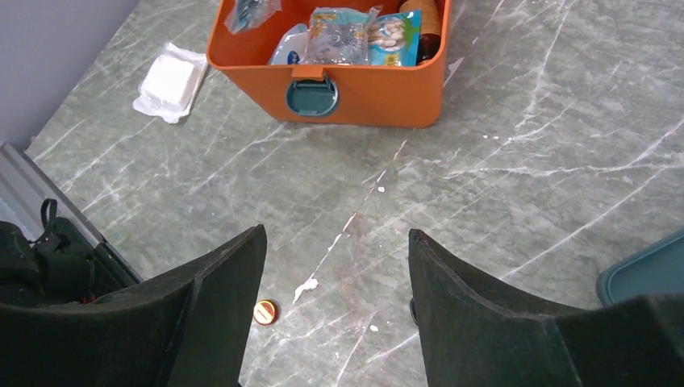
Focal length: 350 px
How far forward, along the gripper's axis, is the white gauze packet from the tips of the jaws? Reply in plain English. 33.6 cm ahead.
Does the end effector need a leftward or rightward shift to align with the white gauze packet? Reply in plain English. Left, that's it.
